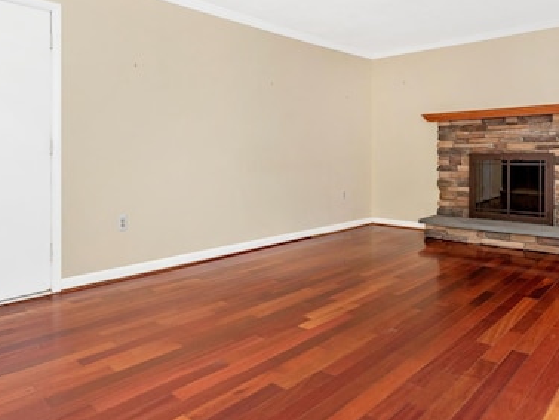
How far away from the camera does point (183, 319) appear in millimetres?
2850

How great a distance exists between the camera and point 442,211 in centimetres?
574

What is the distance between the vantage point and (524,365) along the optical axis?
7.53ft

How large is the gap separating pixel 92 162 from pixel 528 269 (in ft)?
12.5

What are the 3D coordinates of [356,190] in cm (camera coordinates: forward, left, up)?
(620, -106, 30)

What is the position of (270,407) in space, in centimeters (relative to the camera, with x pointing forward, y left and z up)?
(191, 4, -79)

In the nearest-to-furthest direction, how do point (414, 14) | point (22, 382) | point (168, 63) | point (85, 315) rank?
point (22, 382) < point (85, 315) < point (168, 63) < point (414, 14)

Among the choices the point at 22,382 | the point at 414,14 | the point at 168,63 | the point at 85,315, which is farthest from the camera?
the point at 414,14

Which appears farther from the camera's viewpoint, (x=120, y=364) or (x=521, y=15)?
(x=521, y=15)

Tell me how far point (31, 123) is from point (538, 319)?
11.9ft

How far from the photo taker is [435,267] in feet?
13.5

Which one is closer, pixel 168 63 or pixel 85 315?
pixel 85 315

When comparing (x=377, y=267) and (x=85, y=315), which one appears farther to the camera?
(x=377, y=267)

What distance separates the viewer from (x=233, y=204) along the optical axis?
15.0 feet

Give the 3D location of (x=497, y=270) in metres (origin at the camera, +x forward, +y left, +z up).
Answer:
(4.03, -1.89, -0.50)

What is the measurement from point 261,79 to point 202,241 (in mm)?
1841

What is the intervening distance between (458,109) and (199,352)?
4.59 metres

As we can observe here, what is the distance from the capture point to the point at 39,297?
3.24 meters

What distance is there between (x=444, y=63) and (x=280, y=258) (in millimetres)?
3378

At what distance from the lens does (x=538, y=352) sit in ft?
8.01

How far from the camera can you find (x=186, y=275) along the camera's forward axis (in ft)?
12.6

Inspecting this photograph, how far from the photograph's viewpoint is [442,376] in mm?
2184

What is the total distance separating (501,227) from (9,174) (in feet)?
15.4
